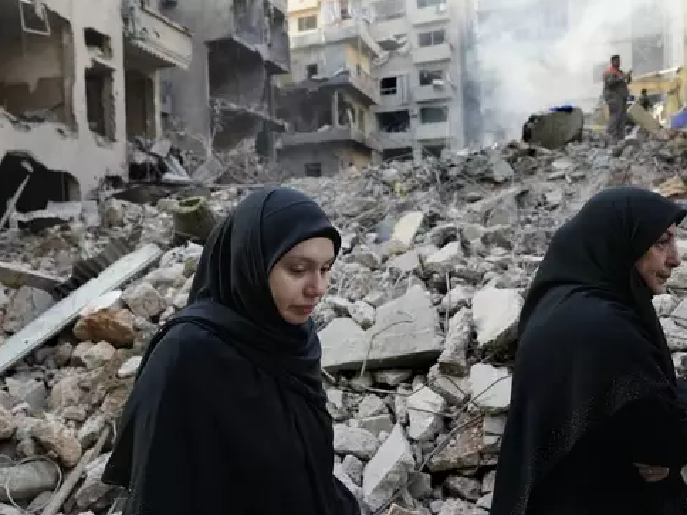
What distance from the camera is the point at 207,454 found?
139 centimetres

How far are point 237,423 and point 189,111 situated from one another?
64.6ft

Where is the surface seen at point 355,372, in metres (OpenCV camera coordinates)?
(0.07, 0.69, 3.90)

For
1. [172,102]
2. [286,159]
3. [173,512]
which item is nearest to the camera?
[173,512]

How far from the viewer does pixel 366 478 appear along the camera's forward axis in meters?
2.96

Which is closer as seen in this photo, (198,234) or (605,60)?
(198,234)

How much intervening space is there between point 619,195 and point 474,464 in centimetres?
161

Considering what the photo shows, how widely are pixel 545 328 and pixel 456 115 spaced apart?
119 feet

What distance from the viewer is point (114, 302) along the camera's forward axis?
513 centimetres

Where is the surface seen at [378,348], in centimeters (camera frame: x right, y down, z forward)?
(21, 54, 391)

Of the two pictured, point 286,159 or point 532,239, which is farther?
point 286,159

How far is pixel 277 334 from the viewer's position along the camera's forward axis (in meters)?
1.58

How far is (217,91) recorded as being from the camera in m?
23.1

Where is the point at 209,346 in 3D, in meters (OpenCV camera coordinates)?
(-0.30, 0.20, 1.46)

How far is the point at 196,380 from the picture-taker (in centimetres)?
141

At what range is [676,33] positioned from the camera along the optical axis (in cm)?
3451

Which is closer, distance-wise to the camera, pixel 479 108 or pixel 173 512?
pixel 173 512

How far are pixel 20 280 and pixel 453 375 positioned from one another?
475 centimetres

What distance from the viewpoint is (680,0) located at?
34839 mm

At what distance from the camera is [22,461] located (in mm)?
3416

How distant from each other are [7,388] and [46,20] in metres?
8.94

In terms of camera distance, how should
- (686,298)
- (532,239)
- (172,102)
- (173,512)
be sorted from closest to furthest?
(173,512), (686,298), (532,239), (172,102)

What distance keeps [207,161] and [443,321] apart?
43.5ft
